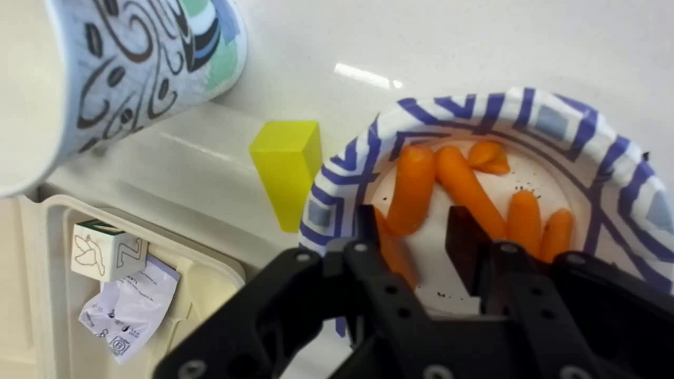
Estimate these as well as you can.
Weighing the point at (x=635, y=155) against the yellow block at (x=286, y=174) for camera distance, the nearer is the point at (x=635, y=155).
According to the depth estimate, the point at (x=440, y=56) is 17.2 cm from the camera.
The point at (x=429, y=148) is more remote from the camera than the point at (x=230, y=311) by 8.3 cm.
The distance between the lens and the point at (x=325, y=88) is 19.2 cm.
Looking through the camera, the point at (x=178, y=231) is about 25.2 cm away.
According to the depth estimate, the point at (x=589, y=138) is 13.5 cm from the camera.
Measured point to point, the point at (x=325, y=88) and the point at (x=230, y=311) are 12.8 cm apart.
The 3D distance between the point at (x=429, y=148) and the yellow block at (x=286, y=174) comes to 7.0 cm.
